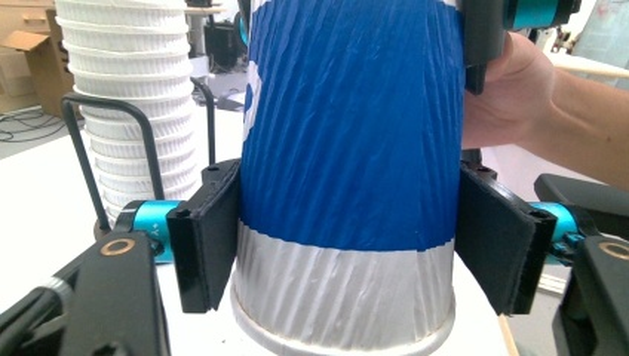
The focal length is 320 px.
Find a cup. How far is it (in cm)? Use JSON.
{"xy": [349, 149], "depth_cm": 6.7}
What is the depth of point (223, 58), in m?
3.877
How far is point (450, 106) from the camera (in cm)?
7.3
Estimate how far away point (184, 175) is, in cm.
25.6
